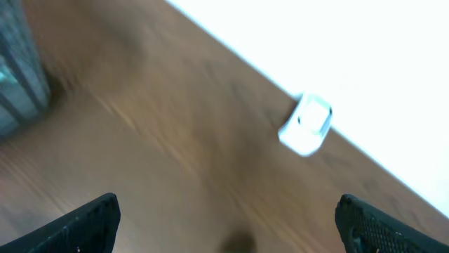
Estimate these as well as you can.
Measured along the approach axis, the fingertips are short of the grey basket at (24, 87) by 23.4 cm.
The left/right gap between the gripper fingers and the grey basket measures 28.0 cm left.
